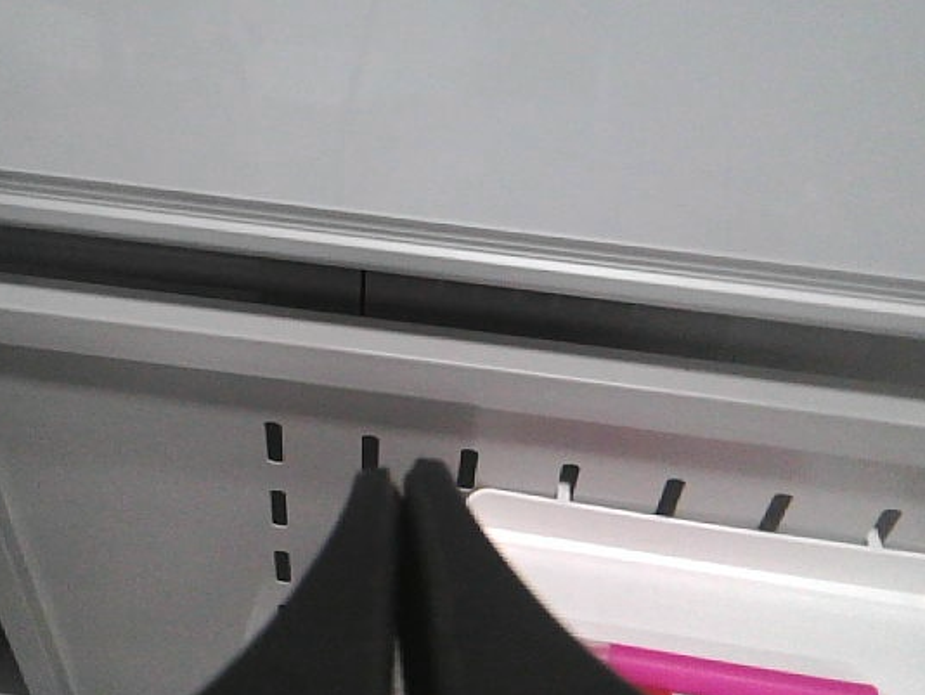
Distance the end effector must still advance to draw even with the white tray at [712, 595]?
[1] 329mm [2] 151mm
[2]
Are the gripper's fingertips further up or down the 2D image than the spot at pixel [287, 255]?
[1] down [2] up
[1]
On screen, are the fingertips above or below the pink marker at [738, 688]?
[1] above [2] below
[1]
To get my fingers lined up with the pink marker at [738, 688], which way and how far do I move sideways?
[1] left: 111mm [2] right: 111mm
[2]
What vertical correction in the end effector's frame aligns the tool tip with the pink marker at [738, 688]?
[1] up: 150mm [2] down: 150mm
[2]
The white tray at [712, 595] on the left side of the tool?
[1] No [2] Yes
[1]
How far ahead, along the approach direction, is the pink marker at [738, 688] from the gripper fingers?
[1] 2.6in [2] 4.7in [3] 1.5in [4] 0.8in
[2]
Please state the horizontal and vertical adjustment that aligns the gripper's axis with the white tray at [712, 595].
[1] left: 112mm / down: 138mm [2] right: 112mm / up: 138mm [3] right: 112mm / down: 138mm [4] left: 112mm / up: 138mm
[3]
